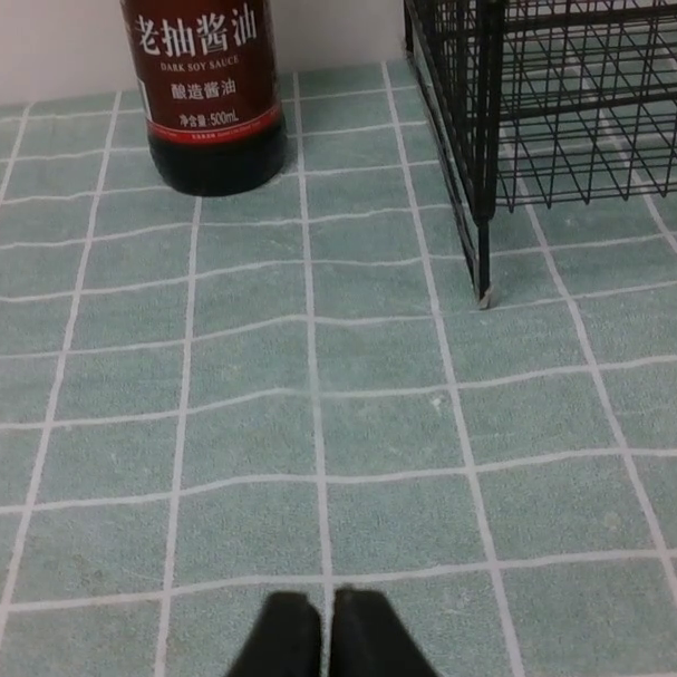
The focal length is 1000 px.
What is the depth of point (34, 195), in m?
0.486
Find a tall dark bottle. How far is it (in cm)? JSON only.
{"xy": [201, 40], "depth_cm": 42.4}
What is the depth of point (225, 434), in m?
0.348
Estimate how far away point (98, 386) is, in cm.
37.3
